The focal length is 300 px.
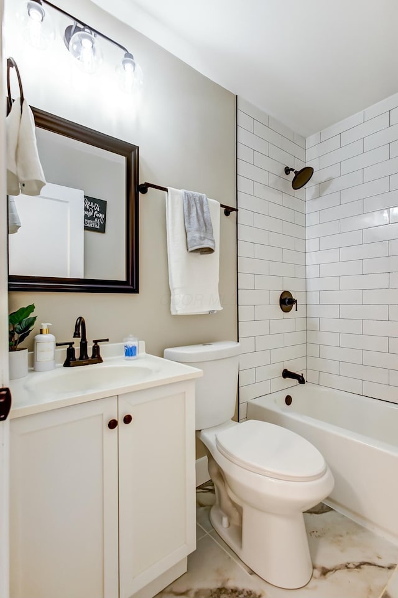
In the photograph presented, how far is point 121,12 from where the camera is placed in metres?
1.49

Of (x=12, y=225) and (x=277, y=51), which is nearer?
(x=12, y=225)

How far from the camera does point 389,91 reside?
80.0 inches

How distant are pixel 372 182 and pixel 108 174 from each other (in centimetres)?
183

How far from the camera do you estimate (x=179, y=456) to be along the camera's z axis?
1.14 m

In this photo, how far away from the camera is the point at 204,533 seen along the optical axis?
145 cm

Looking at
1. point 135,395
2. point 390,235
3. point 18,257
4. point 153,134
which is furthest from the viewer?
point 390,235

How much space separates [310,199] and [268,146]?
23.3 inches

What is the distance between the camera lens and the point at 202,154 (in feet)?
6.11

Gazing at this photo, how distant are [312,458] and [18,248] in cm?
144

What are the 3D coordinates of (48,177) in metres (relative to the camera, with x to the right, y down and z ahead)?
(-0.65, -0.52, 1.30)

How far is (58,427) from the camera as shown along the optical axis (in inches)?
34.2

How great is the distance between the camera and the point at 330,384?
2395mm

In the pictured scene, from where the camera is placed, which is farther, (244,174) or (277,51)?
(244,174)

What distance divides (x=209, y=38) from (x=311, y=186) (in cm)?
135

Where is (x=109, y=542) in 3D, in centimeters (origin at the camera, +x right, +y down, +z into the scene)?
(-28, 77, 96)

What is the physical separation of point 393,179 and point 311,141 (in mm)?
813

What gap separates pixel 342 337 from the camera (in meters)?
2.34

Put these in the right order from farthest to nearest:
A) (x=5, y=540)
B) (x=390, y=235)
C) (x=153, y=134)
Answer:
(x=390, y=235), (x=153, y=134), (x=5, y=540)

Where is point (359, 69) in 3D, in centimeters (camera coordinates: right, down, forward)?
(99, -141, 186)

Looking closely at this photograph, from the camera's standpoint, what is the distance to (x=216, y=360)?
1.55m

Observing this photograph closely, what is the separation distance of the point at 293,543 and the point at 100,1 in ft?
8.28

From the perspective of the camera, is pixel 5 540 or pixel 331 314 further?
pixel 331 314
